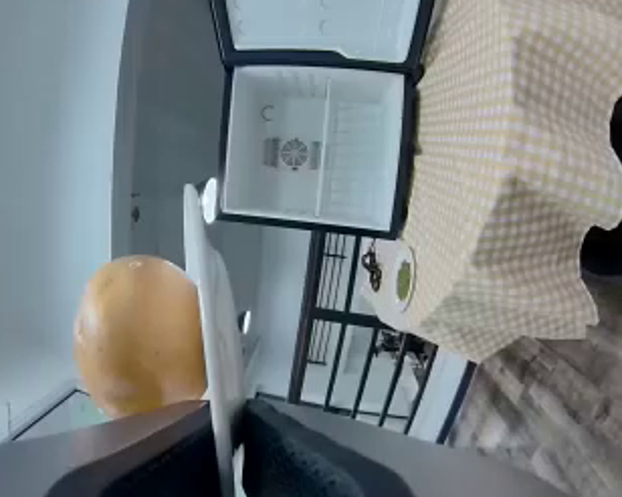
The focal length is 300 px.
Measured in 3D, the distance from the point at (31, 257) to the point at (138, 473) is 246.7 cm.
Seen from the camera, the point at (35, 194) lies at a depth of 152.1 cm.
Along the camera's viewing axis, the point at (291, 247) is 470.2 cm out.
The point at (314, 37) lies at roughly 61.0 cm from the camera.
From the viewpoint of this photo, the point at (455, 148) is 53.2 cm away.
